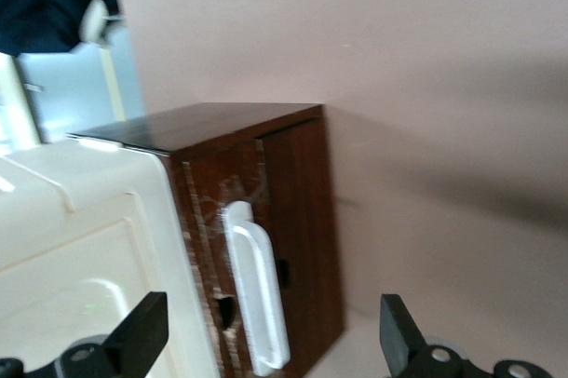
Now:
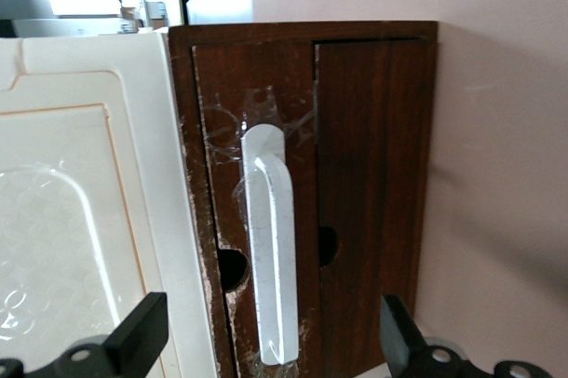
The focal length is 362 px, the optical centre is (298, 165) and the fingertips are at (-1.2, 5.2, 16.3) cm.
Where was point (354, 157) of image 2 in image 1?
[292, 207]
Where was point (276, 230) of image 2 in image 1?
[264, 272]
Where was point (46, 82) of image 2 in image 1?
[85, 214]
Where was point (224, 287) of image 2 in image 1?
[225, 327]
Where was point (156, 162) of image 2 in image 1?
[166, 249]
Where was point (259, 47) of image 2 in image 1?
[225, 151]
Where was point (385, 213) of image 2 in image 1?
[315, 238]
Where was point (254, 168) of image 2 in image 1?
[235, 233]
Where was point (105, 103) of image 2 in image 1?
[127, 217]
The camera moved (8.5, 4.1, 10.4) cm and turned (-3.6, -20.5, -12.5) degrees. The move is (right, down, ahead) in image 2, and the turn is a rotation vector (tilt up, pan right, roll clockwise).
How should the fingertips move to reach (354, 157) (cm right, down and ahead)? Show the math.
Same point in image 1: (292, 207)
Lens distortion: small
Corrected for the turn = (292, 207) rotated by (3.6, 20.5, 12.5) degrees = (418, 198)
Parallax in x = 418 - 354 = 64 px
Pixels from centre = 418 - 298 = 120 px
Depth = (focal length × move right - pixels from centre × move ahead) / parallax = (362 × 8.5 - 120 × 10.4) / 64 = (3077 - 1248) / 64 = 1829 / 64 = 28.6 cm
Right of the camera = (x - centre x) × depth / focal length = (354 - 298) × 28.6 / 362 = 4.4 cm
Down from the camera = (y - centre y) × depth / focal length = (157 - 165) × 28.6 / 362 = -0.6 cm
From the fingertips = (right, down, depth) - fingertips = (4.4, -0.6, 28.6) - (-1.2, 5.2, 16.3) = (5.6, -5.8, 12.3) cm
Would the fingertips close on that exact spot? no
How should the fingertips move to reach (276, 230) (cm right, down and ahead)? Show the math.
Same point in image 1: (264, 272)
Lens distortion: small
Corrected for the turn = (264, 272) rotated by (3.6, 20.5, 12.5) degrees = (374, 254)
Parallax in x = 374 - 276 = 98 px
Pixels from centre = 374 - 298 = 76 px
Depth = (focal length × move right - pixels from centre × move ahead) / parallax = (362 × 8.5 - 76 × 10.4) / 98 = (3077 - 790.4) / 98 = 2286.6 / 98 = 23.3 cm
Right of the camera = (x - centre x) × depth / focal length = (276 - 298) × 23.3 / 362 = -1.4 cm
Down from the camera = (y - centre y) × depth / focal length = (230 - 165) × 23.3 / 362 = 4.2 cm
From the fingertips = (right, down, depth) - fingertips = (-1.4, 4.2, 23.3) - (-1.2, 5.2, 16.3) = (-0.2, -1.0, 7.0) cm
Would the fingertips close on that exact spot? no
